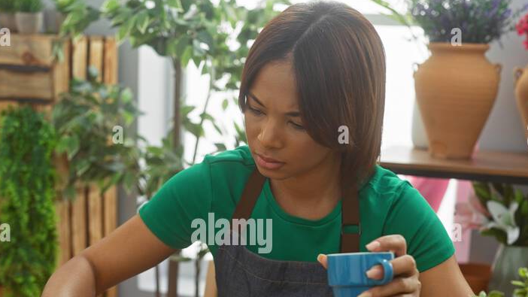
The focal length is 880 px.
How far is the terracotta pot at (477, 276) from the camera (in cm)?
276.2
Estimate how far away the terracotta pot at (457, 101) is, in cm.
257.2
